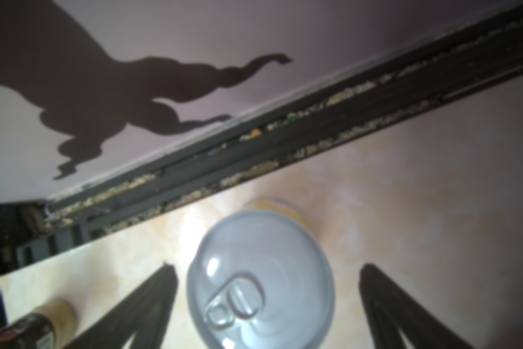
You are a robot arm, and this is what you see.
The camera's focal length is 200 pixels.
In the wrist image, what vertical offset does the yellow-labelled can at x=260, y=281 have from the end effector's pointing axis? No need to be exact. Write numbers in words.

Six millimetres down.

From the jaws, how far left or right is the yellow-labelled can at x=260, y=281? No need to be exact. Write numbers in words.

Two millimetres left.

